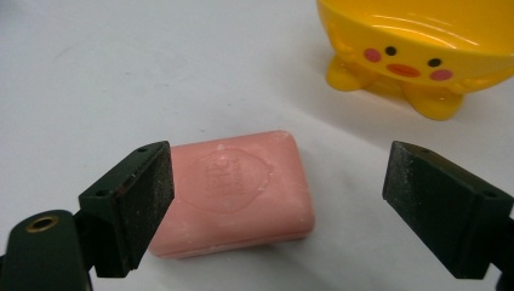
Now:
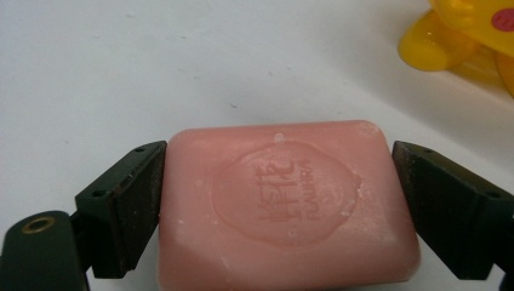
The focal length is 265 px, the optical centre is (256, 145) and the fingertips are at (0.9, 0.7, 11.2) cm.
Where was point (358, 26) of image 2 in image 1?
[296, 62]
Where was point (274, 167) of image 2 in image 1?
[216, 165]
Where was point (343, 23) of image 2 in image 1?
[285, 62]
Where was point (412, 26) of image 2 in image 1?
[332, 60]
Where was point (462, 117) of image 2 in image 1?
[371, 122]
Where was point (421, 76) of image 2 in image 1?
[342, 96]
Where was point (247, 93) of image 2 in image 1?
[212, 121]
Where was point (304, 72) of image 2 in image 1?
[254, 101]
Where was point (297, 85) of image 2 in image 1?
[249, 111]
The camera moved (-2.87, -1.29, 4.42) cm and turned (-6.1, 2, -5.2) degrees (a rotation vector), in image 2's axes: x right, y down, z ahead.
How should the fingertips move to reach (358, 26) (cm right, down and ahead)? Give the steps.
Match in image 1: (296, 62)
Lens distortion: small
With the camera's turn undone = (296, 62) rotated by (6.1, -2, 5.2) degrees = (297, 34)
Shift in x = 297 - 358 = -61 px
Pixels from centre = 297 - 256 = 41 px
Depth = (focal length × move right - pixels from centre × move ahead) / shift = (265 × (-2.87) - 41 × 4.42) / (-61) = (-760.55 - 181.22) / (-61) = -941.77 / (-61) = 15.4 cm
Right of the camera = (x - centre x) × depth / focal length = (358 - 256) × 15.4 / 265 = 5.9 cm
Down from the camera = (y - centre y) × depth / focal length = (26 - 145) × 15.4 / 265 = -6.9 cm
Offset = (right, down, depth) - fingertips = (5.9, -6.9, 15.4) - (0.9, 0.7, 11.2) = (5.0, -7.6, 4.2) cm
Between the fingers? no
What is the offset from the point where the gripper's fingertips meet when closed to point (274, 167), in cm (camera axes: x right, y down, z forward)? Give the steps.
Match in image 1: (216, 165)
Lens distortion: small
With the camera's turn undone = (216, 165) rotated by (6.1, -2, 5.2) degrees = (206, 133)
Shift in x = 206 - 274 = -68 px
Pixels from centre = 206 - 256 = -50 px
Depth = (focal length × move right - pixels from centre × move ahead) / shift = (265 × (-2.87) - (-50) × 4.42) / (-68) = (-760.55 - (-221)) / (-68) = -539.55 / (-68) = 7.9 cm
Right of the camera = (x - centre x) × depth / focal length = (274 - 256) × 7.9 / 265 = 0.5 cm
Down from the camera = (y - centre y) × depth / focal length = (167 - 145) × 7.9 / 265 = 0.7 cm
Offset = (right, down, depth) - fingertips = (0.5, 0.7, 7.9) - (0.9, 0.7, 11.2) = (-0.4, 0.0, -3.3) cm
Between the fingers? maybe
